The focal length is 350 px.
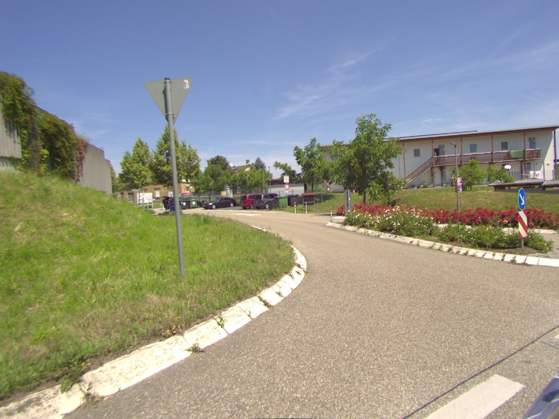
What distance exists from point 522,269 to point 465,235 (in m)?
3.15

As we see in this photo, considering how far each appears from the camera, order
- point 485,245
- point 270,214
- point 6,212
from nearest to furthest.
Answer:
point 6,212
point 485,245
point 270,214

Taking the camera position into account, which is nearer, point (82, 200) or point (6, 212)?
point (6, 212)

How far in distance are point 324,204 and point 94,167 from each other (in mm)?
21907

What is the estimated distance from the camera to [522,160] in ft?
144

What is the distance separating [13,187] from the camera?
985 centimetres

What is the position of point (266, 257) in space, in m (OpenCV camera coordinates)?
(-0.27, 0.98, 7.34)

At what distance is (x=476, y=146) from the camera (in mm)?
45115

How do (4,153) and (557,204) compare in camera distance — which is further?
(557,204)

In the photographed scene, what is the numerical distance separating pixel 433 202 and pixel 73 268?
75.5 ft

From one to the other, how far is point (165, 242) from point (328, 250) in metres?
4.66

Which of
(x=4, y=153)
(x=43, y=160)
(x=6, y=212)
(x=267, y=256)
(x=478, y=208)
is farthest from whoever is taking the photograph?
(x=478, y=208)

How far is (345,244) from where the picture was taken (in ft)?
37.4

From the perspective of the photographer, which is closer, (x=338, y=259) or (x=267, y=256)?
(x=267, y=256)

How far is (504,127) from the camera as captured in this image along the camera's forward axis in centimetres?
4269

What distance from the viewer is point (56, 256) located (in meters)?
7.05

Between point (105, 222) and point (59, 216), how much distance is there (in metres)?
1.82

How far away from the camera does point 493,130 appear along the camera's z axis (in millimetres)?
43111

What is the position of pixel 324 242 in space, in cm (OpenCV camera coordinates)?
(155, 111, 1204)

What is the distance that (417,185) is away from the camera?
4631cm

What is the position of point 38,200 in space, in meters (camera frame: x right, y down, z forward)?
(-6.75, -0.24, 9.88)

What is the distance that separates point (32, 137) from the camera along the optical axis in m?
13.2

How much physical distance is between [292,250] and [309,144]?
32.7m
